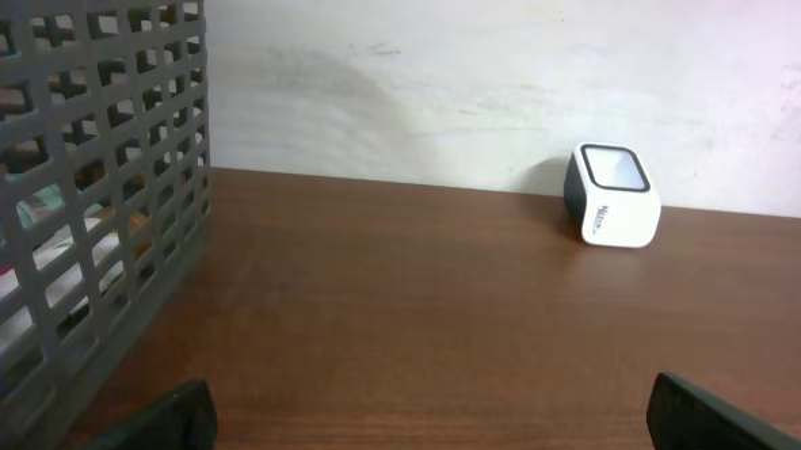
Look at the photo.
- How far is it, along the gripper's heading, from the fingertips to the grey basket at x=100, y=149? Tell me briefly.
- The grey basket at x=100, y=149: 7 inches.
- How far to the side of the end effector does the grey basket at x=100, y=149 lie? Tell me briefly.
- Just about 7 inches to the left.
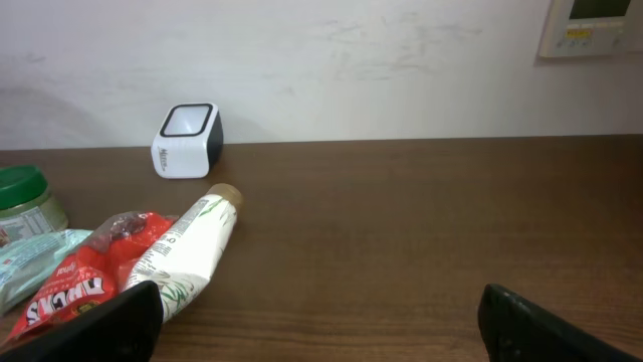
- How far is it, along the gripper's heading, from the fingertips to the tube at x=177, y=262? Tell me briefly.
- The tube at x=177, y=262: 6 inches.
- How far to the side of the end effector does the tube at x=177, y=262 lie? Tell me briefly.
- Just about 5 inches to the left.
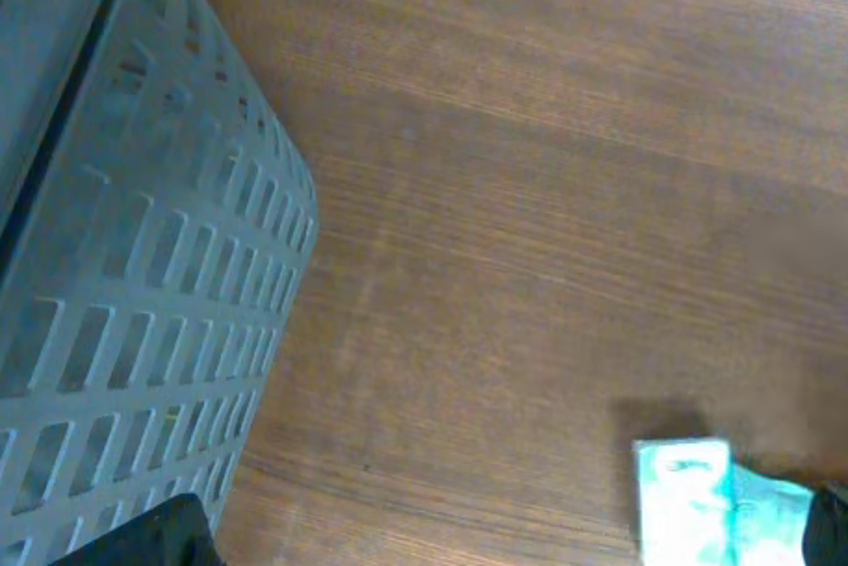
- How far is it, along the gripper's heading, from the fingertips to the grey plastic lattice basket at x=91, y=411? Tell me briefly.
- The grey plastic lattice basket at x=91, y=411: 4 inches.
- How far to the side of the end effector does the grey plastic lattice basket at x=91, y=411 lie? Tell me briefly.
- Just about 6 inches to the left.
